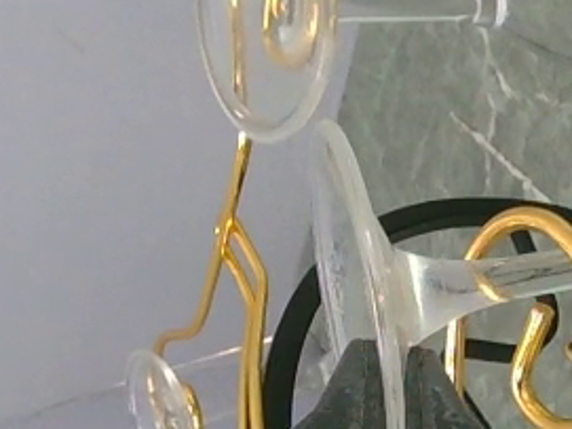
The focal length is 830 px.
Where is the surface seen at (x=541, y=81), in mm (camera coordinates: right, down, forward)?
(152, -80, 482)

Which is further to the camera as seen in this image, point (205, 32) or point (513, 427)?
point (513, 427)

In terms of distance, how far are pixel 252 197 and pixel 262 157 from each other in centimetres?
3.8

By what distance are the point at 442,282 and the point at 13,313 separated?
21.09 inches

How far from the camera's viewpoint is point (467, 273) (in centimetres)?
15.3

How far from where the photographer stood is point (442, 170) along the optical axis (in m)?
0.571

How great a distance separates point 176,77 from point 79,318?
212 millimetres

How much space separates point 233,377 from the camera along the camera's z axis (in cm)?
76.3

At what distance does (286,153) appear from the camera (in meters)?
0.676

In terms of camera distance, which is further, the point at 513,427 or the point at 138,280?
the point at 138,280

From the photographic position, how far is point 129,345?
716 mm

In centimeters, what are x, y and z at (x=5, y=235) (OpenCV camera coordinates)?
(-18.8, 1.5, 59.1)

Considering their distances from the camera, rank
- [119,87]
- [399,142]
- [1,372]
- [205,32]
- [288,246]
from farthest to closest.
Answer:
[288,246] > [1,372] > [399,142] > [119,87] > [205,32]

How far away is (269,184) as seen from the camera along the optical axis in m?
0.688

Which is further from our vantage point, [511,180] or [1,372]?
[1,372]

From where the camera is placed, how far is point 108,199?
2.024 feet

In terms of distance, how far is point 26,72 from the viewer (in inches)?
20.91

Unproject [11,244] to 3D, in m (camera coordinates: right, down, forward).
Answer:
(-0.186, 0.021, 0.598)

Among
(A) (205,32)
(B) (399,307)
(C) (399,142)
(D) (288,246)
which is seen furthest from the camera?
(D) (288,246)

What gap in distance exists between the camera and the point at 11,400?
0.681 meters

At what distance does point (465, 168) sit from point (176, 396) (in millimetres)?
281

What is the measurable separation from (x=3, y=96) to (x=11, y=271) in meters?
0.139

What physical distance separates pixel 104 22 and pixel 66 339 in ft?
0.867
